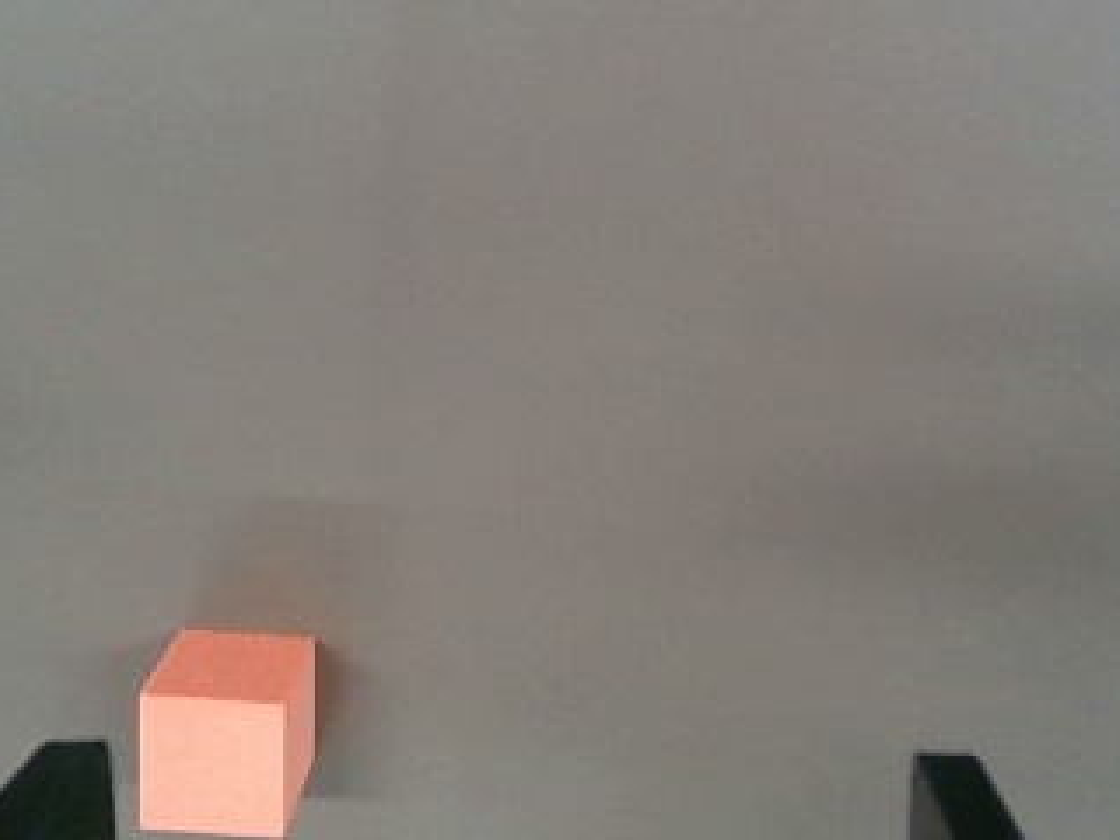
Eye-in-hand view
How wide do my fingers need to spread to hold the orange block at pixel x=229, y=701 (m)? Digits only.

0.069

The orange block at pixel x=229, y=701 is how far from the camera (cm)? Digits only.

54.7

